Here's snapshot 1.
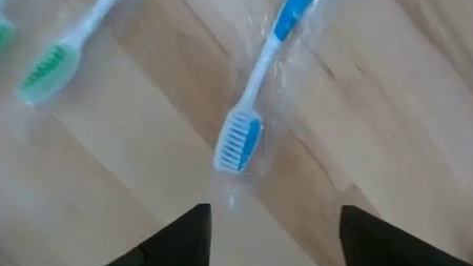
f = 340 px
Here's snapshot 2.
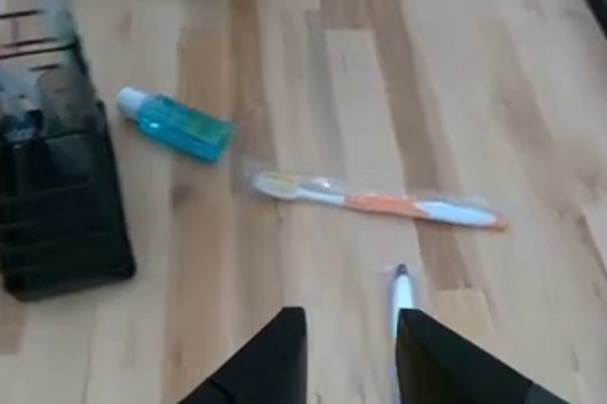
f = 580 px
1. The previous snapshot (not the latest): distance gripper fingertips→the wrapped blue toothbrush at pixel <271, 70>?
7.8 centimetres
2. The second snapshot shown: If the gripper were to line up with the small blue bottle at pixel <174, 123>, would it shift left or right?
left
